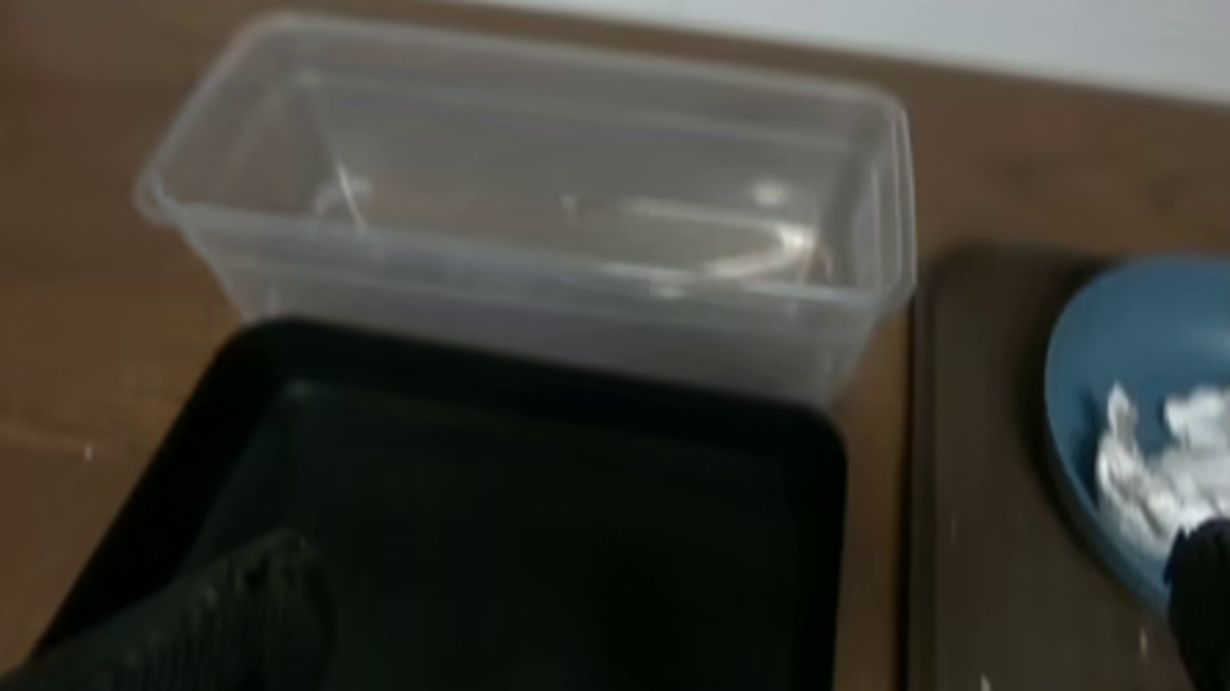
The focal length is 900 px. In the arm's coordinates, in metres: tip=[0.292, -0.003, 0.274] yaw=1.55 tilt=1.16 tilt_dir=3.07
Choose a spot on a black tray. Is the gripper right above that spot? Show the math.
Black tray: at (568, 523)
Spot straight below the gripper: below the picture
Error right in the picture ≈ -0.040 m
Error up in the picture ≈ 0.123 m
Picture right, in the arm's axes = (cos(yaw), sin(yaw)) = (cos(1.55), sin(1.55)) = (0.021, 1.000)
Picture up, in the arm's axes = (-sin(yaw), cos(yaw)) = (-1.000, 0.021)
Move = error right × picture right + error up × picture up = -0.040 × (0.021, 1.000) + 0.123 × (-1.000, 0.021) = (-0.124, -0.037) m
Target = tip + move = (0.292, -0.003) + (-0.124, -0.037) = (0.168, -0.040) m
Length of the move = √((-0.124)² + (-0.037)²) = 0.129 m
Lined up (within 0.02 m)? 0.129 ≥ 0.02, so no
